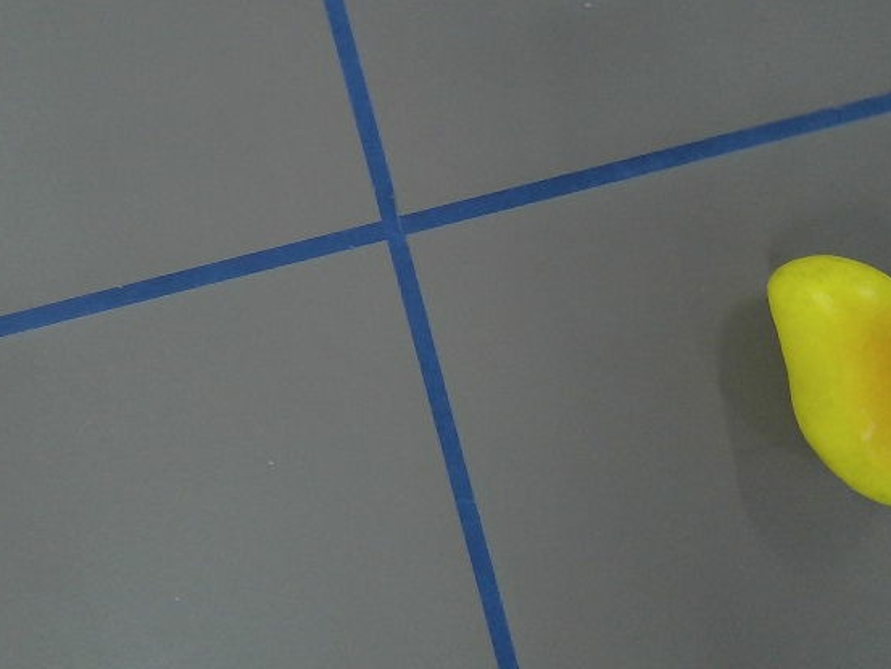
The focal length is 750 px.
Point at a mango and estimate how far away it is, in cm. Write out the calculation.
Pixel: (853, 378)
Edges: (838, 257), (838, 477)
Size in pixels = 477 − 257 = 220 px
Physical size ≈ 10.7 cm
Distance from the camera = focal length × physical size ÷ size in pixels = 750 × 10.7 ÷ 220 = 36.5 cm
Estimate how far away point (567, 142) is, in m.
0.39
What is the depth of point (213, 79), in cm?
38.8
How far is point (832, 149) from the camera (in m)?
0.39
